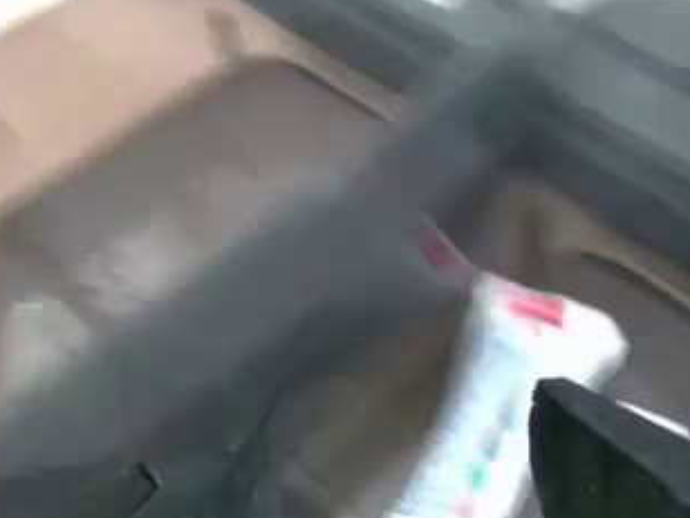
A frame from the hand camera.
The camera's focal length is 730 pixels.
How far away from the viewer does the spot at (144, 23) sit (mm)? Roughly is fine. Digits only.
248

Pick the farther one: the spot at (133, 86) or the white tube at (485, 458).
spot at (133, 86)

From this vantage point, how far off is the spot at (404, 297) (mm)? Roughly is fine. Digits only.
206

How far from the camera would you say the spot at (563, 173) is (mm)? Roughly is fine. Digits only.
218

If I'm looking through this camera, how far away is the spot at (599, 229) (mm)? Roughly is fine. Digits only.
218

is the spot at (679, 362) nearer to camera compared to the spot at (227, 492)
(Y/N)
N

